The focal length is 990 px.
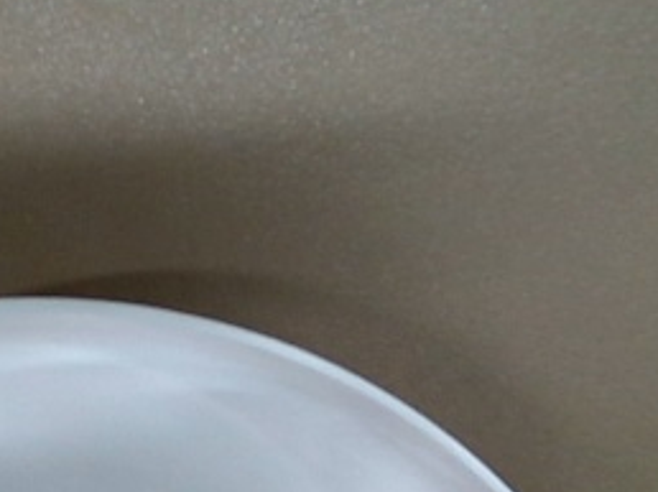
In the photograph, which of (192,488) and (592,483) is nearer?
(192,488)

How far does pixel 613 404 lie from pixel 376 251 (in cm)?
4.7

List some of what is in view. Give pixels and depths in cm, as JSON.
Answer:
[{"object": "pale pink plate", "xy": [54, 447], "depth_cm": 14.4}]

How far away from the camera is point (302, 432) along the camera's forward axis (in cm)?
14.8

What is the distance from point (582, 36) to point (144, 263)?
0.075 metres

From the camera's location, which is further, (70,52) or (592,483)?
(592,483)

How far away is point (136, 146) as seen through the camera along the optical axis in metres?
0.149

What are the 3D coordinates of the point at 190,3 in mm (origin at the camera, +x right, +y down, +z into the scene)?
(-21, -36, 147)

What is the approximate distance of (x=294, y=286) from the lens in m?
0.157

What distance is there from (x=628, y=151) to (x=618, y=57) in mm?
15

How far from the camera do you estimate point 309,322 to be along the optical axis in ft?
0.519

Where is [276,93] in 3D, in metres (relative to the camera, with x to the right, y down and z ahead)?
(-0.008, -0.023, 0.152)

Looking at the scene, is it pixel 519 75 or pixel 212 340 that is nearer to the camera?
pixel 212 340

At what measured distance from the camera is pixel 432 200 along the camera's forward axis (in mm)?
158

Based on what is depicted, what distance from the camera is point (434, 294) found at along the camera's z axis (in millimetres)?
161

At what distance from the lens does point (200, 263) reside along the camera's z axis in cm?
15.3

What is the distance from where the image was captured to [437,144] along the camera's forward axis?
0.517ft

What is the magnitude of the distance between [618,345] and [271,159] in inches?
2.52
